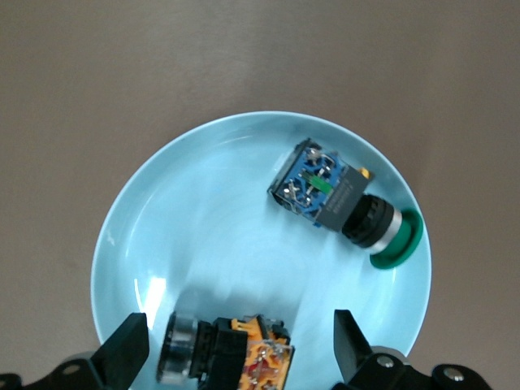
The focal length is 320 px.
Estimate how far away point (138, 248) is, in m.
0.172
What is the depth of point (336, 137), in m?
0.168
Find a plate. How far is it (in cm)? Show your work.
Position in the image: (196, 240)
Endpoints: (95, 250), (430, 250)
Span in the image = 430 − 95 = 335 px
Actual span ≈ 17.9 cm
Distance from the camera = focal length × actual span ÷ span in the image = 320 × 17.9 ÷ 335 = 17.1 cm
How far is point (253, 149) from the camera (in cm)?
17.5
